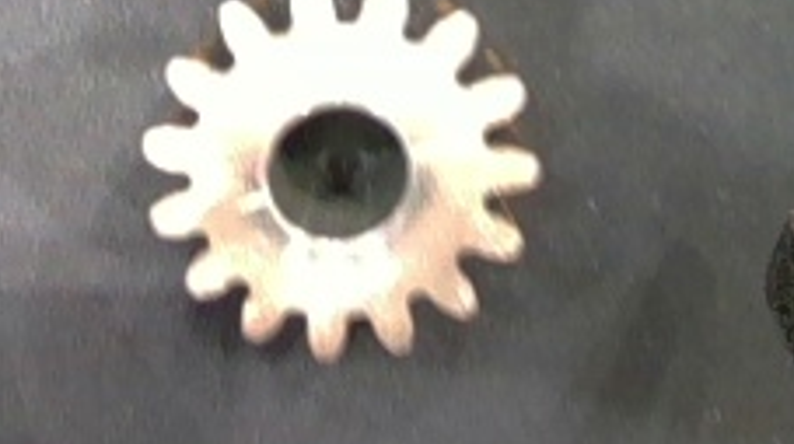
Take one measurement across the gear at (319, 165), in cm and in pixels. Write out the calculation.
True size: about 3.4 cm
Edges: (189, 179), (509, 147)
Size in the image = sqrt((509 - 189)^2 + (179 - 147)^2) = 322 px
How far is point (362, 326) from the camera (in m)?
0.152
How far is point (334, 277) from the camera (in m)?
0.125
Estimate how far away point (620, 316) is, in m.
0.148
